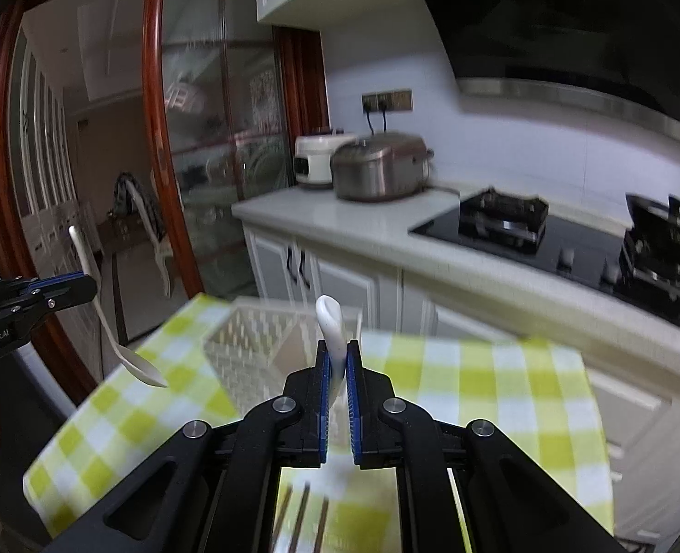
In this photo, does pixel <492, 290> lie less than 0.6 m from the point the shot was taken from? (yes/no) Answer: yes
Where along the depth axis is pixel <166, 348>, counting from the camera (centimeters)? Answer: approx. 46.3 cm
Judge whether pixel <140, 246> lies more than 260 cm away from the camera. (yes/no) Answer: yes
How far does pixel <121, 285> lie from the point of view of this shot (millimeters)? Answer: approx. 2448 mm
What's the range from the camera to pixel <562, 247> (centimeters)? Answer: approx. 41.2 cm
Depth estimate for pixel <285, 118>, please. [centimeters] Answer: approx. 127.1 cm
